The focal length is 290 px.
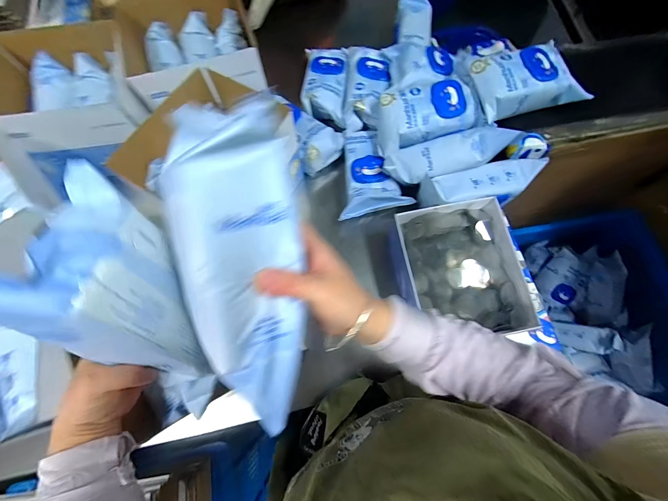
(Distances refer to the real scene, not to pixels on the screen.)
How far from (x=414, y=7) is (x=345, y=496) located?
2.972 feet

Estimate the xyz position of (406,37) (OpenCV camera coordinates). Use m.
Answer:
(0.171, -0.501, 0.687)

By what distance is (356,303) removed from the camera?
0.245 meters

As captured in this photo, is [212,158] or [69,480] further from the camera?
[212,158]

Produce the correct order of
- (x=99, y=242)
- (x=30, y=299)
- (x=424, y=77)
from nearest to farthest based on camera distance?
(x=30, y=299)
(x=99, y=242)
(x=424, y=77)

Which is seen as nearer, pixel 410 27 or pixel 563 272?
pixel 410 27

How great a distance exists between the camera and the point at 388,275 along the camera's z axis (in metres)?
0.635

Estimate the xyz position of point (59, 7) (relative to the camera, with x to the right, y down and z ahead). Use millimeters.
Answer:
(-794, -704, 845)

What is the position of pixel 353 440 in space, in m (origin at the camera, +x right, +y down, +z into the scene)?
(0.018, 0.175, 0.269)

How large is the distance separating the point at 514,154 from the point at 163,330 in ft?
2.250

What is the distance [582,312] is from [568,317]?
0.043 m

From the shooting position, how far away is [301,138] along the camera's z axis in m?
0.621

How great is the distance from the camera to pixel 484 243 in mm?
568

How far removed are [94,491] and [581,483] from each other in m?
0.362

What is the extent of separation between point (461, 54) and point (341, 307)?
74.1 centimetres

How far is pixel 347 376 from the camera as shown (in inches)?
22.00

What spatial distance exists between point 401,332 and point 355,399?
210 millimetres

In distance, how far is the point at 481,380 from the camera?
272 mm

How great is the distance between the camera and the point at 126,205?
0.822 feet

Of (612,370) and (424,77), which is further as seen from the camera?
(612,370)

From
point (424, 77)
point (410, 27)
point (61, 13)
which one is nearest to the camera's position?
point (424, 77)

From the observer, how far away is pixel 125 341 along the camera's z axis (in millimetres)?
241

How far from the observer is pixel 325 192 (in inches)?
28.27
